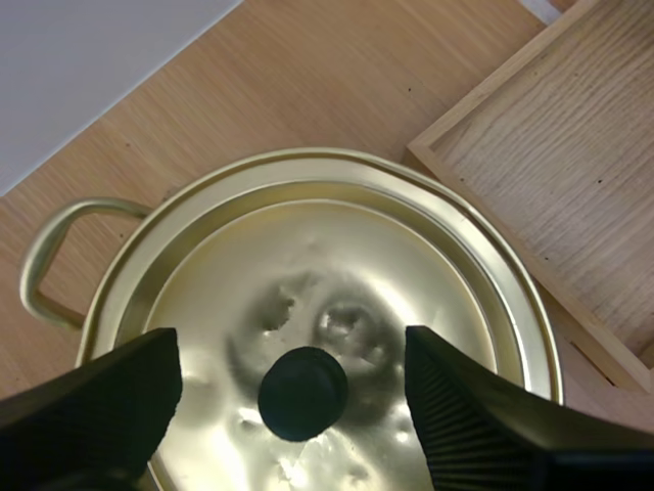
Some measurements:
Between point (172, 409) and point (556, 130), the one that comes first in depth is point (172, 409).
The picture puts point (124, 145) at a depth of 10 inches.
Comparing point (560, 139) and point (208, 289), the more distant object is point (560, 139).
